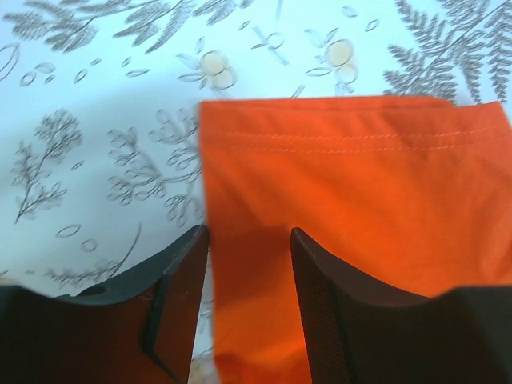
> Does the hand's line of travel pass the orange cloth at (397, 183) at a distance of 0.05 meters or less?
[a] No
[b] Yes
a
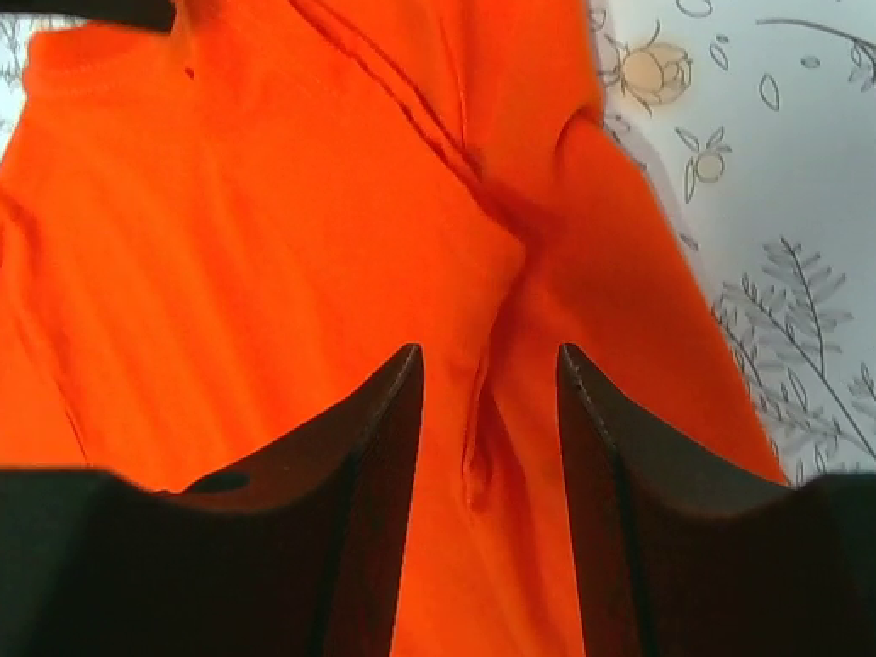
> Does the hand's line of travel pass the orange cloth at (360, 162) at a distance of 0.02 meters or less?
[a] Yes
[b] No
b
